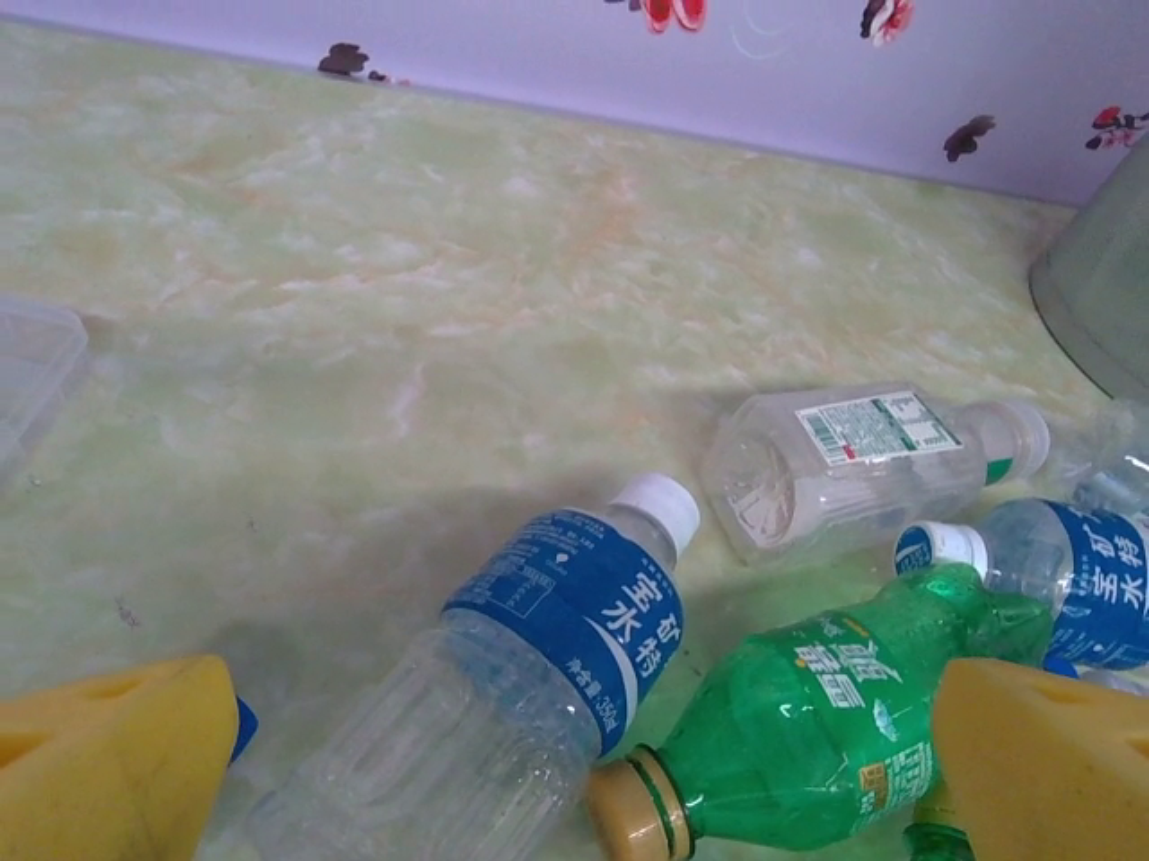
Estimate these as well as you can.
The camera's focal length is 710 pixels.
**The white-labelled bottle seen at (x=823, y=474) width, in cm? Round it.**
about 6cm

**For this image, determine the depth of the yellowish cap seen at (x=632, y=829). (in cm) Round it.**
about 19cm

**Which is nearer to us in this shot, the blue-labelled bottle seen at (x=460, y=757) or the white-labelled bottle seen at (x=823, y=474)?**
the blue-labelled bottle

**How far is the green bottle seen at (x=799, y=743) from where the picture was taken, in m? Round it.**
about 0.19m

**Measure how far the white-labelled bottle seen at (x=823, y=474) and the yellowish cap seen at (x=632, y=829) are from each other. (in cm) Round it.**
about 13cm

